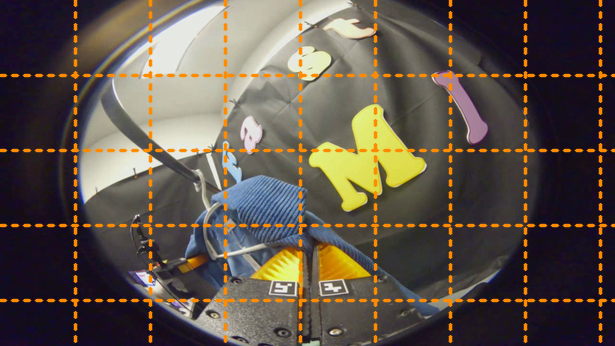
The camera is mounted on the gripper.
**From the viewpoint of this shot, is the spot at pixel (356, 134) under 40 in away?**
Yes

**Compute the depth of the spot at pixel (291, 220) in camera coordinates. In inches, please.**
Estimated at 5.3 in.

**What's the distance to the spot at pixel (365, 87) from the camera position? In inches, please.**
Estimated at 17.6 in.

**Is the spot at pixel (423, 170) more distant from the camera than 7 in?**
Yes

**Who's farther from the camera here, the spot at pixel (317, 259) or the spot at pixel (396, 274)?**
The spot at pixel (396, 274) is further.

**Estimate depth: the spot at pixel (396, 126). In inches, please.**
Estimated at 16.6 in.

